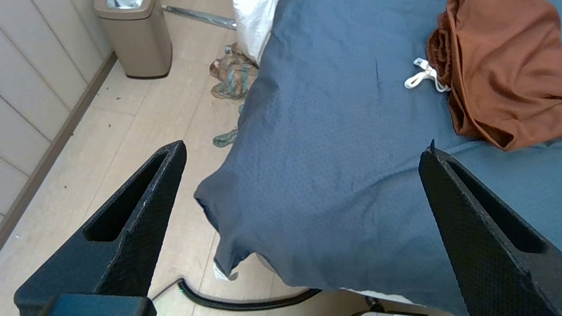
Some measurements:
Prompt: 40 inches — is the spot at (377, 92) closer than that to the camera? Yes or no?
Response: yes

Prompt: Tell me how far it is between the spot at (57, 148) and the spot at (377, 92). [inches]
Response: 33.9 inches

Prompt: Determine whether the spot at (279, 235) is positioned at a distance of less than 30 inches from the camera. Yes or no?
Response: yes

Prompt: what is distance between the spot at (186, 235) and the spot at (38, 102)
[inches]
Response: 19.7 inches

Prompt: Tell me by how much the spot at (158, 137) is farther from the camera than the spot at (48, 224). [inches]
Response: 7.8 inches

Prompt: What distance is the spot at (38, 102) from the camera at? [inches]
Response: 28.6 inches

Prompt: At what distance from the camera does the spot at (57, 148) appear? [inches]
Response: 33.3 inches

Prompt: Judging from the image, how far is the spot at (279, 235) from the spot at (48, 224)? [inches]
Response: 28.9 inches

